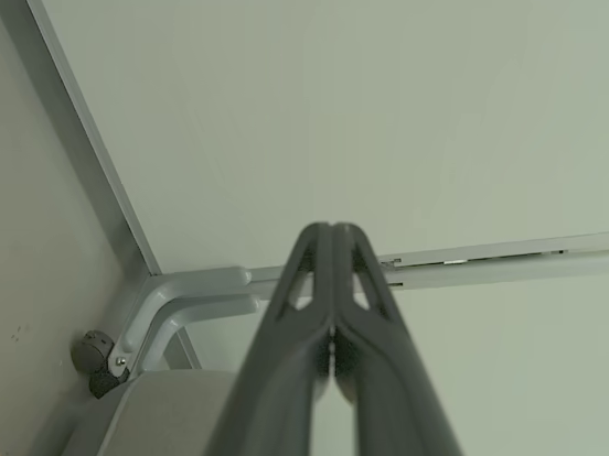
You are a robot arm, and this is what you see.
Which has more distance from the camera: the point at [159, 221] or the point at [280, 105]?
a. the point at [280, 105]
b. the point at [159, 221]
b
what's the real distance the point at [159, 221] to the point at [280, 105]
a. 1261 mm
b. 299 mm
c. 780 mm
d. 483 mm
b
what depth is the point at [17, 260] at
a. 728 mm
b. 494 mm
a
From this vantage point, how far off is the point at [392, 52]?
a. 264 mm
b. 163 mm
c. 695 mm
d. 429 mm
c
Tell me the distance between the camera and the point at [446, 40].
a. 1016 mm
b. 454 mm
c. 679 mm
c
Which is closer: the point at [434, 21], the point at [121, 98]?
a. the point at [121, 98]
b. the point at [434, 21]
b
